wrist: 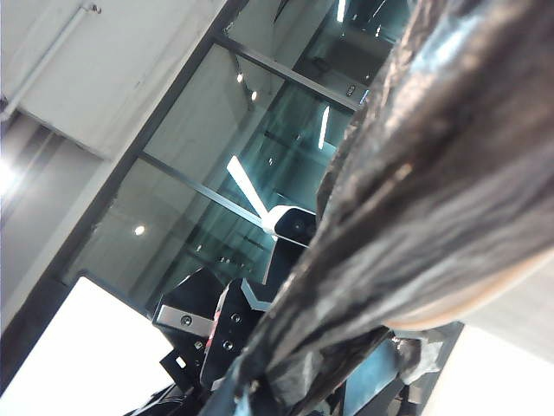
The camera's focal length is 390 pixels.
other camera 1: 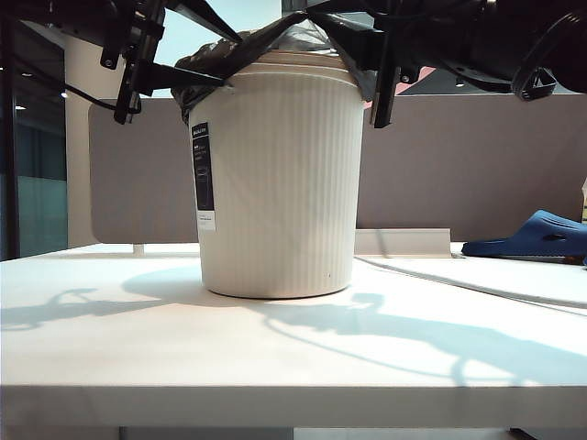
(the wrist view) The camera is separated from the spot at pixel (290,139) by 3.49 m.
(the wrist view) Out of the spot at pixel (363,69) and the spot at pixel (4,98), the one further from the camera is the spot at pixel (363,69).
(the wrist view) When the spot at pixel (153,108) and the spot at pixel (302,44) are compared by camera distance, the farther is the spot at pixel (302,44).
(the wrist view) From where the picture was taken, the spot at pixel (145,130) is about 2.90 m away.
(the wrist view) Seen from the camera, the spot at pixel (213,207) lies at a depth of 3.45 m.
